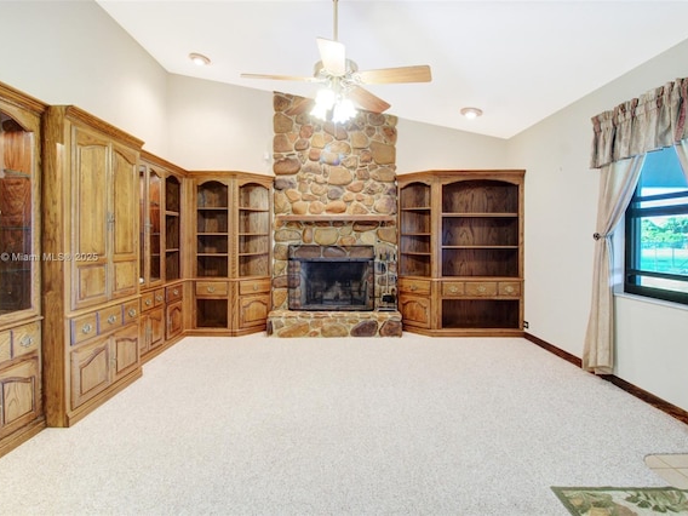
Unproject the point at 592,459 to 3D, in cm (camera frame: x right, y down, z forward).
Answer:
(147, 120, 221)

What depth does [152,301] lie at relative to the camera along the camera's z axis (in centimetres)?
401

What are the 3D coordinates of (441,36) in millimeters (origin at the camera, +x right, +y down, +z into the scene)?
(802, -1832, 3041)

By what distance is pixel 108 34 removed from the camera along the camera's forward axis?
363 centimetres

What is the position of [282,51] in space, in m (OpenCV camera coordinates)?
(-0.66, -2.19, 3.83)

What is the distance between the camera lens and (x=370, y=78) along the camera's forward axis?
264 centimetres

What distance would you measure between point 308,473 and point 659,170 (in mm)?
3643

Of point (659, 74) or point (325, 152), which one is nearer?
point (659, 74)

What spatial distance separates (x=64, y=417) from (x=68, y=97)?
2.68 metres

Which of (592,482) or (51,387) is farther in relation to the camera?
(51,387)

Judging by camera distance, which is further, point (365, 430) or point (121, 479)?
point (365, 430)

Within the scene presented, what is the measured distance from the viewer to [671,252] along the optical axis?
312 cm

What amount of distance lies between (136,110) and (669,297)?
5621 millimetres

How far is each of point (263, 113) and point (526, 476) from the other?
5065 millimetres

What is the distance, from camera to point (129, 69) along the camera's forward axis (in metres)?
4.01

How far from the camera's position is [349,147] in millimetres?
5343

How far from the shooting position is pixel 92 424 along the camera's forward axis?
8.21ft

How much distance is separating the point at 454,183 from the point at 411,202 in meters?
0.68

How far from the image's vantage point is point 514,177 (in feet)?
16.4

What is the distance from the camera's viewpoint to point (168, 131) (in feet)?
16.6

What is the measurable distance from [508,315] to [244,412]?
411cm

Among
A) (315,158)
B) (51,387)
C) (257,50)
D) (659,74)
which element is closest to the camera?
(51,387)

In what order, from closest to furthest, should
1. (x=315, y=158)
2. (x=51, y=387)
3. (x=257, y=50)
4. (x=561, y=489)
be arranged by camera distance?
1. (x=561, y=489)
2. (x=51, y=387)
3. (x=257, y=50)
4. (x=315, y=158)
